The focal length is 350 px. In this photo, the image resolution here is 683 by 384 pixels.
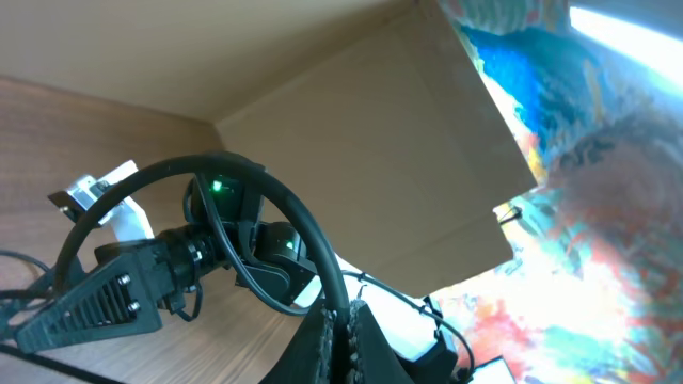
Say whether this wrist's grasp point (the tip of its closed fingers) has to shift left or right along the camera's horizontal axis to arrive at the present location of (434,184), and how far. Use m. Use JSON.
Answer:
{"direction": "right", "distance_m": 0.265}

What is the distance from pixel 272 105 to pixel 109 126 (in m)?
0.465

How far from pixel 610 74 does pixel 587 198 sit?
815mm

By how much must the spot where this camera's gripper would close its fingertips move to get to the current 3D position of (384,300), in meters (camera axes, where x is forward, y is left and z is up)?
(0.303, -0.050, -0.090)

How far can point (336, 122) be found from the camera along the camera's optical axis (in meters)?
1.018

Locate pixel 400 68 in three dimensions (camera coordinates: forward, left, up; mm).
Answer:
(969, -163, 348)

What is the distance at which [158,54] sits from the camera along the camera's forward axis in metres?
0.673

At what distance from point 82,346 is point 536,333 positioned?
285.9 centimetres

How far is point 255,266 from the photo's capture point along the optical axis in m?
0.341

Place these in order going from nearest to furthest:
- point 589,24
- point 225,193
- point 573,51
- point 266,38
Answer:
1. point 225,193
2. point 266,38
3. point 589,24
4. point 573,51

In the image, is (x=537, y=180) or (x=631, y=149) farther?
(x=631, y=149)

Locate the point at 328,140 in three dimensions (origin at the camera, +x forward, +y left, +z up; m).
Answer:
(1.028, 0.042, 0.156)

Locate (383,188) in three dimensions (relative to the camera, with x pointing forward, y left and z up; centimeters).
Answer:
(101.3, -12.0, 1.4)

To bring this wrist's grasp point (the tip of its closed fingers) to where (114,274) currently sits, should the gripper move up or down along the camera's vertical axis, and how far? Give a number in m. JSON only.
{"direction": "down", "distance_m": 0.024}

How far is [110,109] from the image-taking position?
0.711m

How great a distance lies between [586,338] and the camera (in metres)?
2.507

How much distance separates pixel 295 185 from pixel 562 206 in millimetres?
2131

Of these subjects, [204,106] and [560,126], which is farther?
[560,126]

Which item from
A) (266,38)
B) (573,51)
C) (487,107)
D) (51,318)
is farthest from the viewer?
(573,51)

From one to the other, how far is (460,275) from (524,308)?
74.51 inches

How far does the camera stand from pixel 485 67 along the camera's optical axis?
88.58 inches

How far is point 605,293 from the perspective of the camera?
2453 mm

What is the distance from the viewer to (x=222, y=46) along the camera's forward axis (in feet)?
2.455

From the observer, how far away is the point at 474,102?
3.116 ft

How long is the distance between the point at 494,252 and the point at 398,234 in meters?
0.284

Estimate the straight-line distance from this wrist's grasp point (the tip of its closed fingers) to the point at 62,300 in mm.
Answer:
220

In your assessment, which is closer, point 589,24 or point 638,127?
point 589,24
